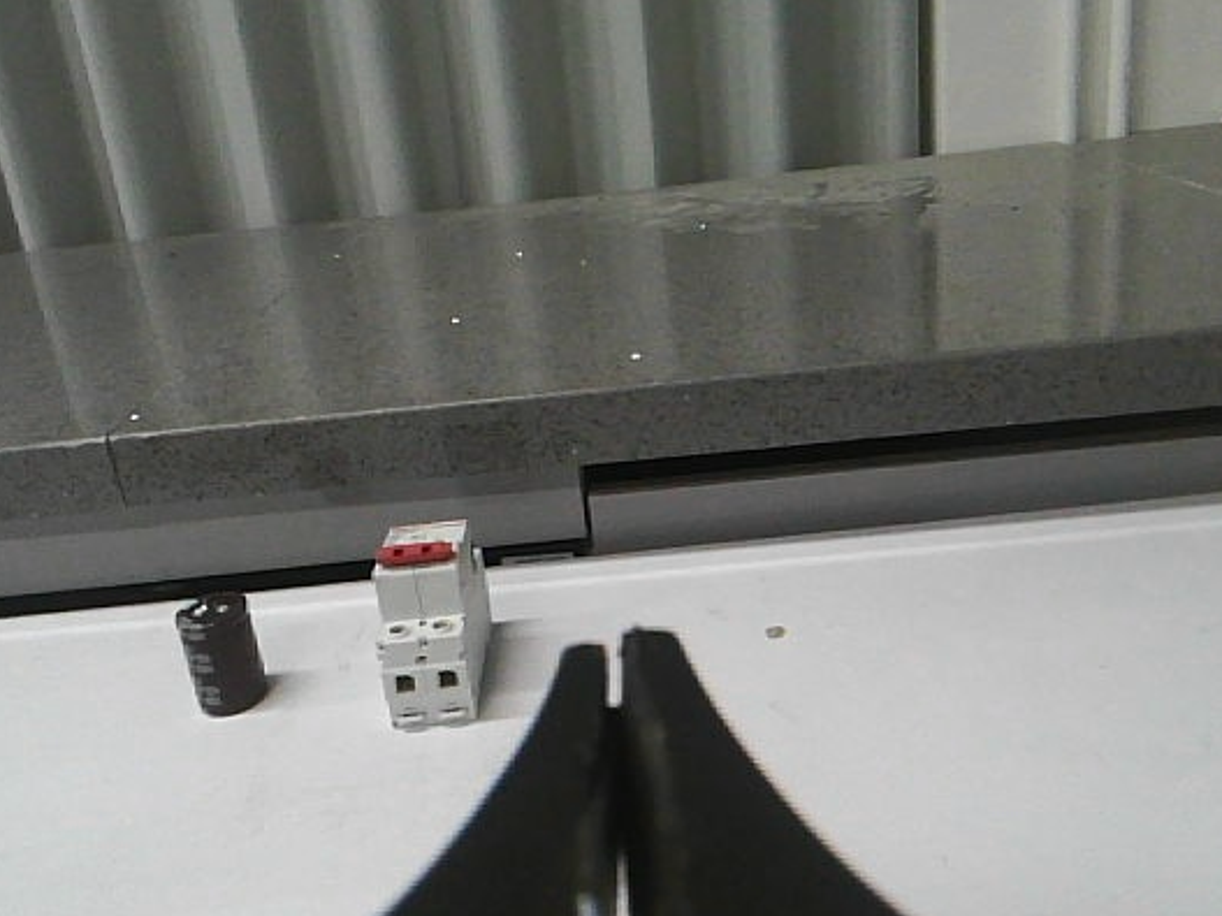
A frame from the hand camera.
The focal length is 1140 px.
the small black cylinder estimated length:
5.1 cm
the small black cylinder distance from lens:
48.4 cm
